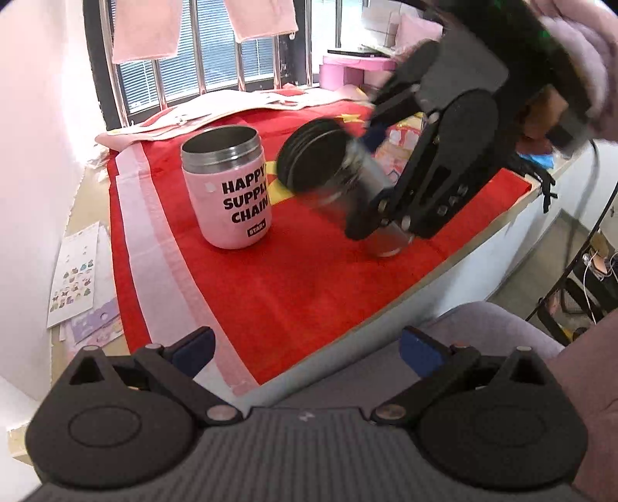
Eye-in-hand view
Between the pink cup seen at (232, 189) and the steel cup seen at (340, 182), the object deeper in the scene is the pink cup.
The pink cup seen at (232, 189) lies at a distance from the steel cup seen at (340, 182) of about 108 mm.
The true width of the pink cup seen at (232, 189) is 77 mm.
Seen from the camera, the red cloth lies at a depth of 273 mm.
